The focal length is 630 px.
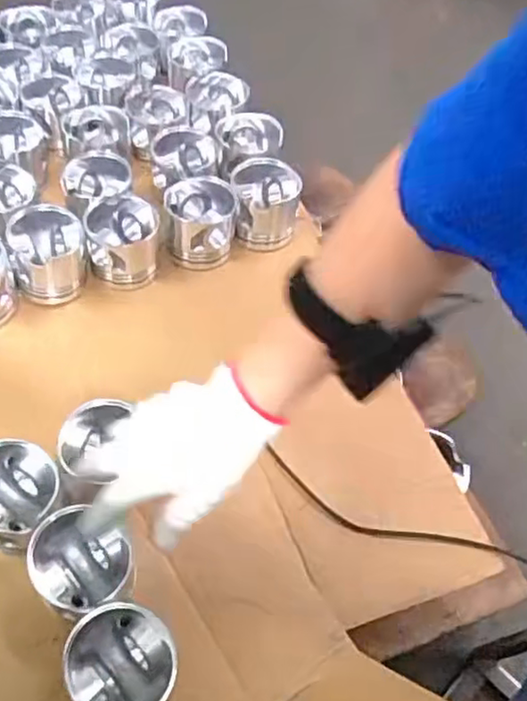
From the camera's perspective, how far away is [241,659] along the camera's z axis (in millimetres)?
550

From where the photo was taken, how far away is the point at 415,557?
63.4 centimetres

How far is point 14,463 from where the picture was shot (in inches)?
22.19

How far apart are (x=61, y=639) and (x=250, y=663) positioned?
0.173m

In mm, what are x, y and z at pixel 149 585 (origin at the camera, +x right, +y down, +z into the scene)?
(-108, 221, 561)

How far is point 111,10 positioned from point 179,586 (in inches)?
36.45

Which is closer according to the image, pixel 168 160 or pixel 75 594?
pixel 75 594

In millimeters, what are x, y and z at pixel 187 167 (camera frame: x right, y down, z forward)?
(-106, -240, 849)

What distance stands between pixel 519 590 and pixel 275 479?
0.994ft

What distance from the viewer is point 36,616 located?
53.2cm

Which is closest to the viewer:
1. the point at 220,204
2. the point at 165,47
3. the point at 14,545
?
the point at 14,545

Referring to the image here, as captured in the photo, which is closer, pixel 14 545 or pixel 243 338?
pixel 14 545

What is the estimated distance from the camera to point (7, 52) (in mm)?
915

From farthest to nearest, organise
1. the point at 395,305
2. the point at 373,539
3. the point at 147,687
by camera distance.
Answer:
1. the point at 373,539
2. the point at 147,687
3. the point at 395,305

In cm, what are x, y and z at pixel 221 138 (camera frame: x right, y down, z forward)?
(-6.4, -28.8, 89.2)

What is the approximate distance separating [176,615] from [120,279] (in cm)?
40.0

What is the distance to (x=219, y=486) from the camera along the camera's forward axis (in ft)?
1.414

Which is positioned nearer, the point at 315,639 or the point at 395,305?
the point at 395,305

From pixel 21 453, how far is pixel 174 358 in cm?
27.8

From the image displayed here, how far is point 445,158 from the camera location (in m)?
0.297

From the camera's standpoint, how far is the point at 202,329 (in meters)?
0.802

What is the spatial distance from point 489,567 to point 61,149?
75.3 cm

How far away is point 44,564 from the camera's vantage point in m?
0.508
